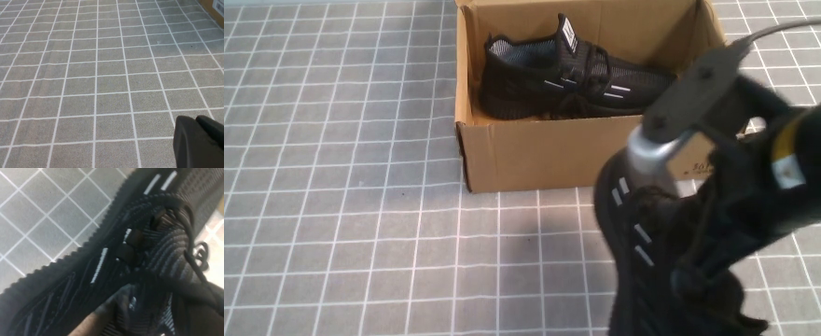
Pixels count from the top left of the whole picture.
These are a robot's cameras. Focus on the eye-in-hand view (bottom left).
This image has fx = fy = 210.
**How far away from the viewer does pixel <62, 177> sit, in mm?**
286 mm.

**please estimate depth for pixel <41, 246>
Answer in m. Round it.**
0.28 m.

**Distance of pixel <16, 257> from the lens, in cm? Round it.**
28 cm.

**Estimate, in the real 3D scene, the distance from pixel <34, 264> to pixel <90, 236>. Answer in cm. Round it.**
8 cm.

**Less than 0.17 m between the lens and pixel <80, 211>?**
No.

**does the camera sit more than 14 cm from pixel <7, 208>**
Yes.

